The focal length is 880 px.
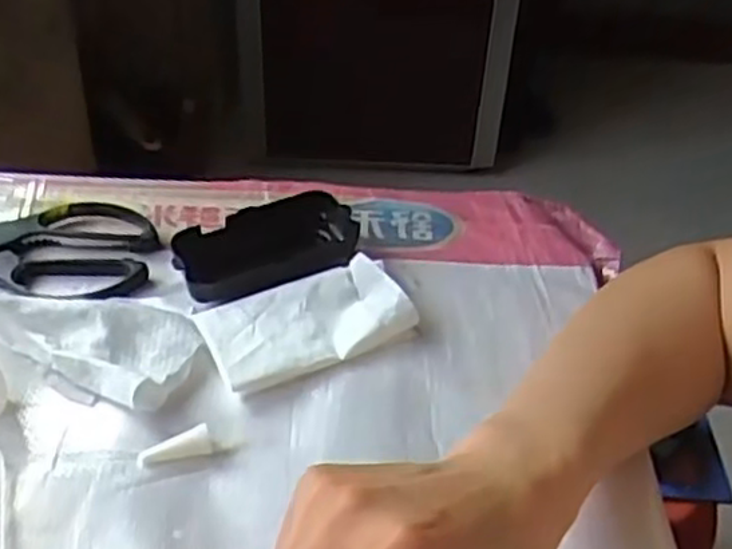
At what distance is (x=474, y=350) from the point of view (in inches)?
20.04

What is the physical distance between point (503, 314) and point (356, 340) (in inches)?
4.00

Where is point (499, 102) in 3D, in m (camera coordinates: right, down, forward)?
(0.349, -0.448, 2.281)

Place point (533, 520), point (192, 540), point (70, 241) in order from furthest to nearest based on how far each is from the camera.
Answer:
point (70, 241)
point (192, 540)
point (533, 520)

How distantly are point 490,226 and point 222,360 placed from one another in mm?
224

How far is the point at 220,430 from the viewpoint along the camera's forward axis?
44.7cm

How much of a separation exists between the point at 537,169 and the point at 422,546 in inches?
93.60

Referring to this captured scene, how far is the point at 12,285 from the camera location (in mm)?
510

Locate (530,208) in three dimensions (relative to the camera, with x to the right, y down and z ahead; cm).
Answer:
(11.6, -4.7, 62.0)

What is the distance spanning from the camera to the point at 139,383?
0.438 m

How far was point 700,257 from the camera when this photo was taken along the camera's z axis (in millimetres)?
492

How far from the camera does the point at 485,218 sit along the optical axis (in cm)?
60.4

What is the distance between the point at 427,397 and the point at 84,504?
180 mm

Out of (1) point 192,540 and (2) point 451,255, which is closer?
(1) point 192,540

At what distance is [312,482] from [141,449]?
0.161m

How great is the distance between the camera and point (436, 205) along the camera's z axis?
614 millimetres

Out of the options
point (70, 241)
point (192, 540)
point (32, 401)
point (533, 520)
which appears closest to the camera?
point (533, 520)

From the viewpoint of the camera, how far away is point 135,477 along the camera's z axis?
0.418m

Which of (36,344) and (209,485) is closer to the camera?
(209,485)

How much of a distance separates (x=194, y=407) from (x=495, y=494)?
0.198 m

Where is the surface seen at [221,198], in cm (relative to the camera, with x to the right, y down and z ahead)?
(-10.2, -5.3, 61.4)

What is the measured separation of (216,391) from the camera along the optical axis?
1.519 feet
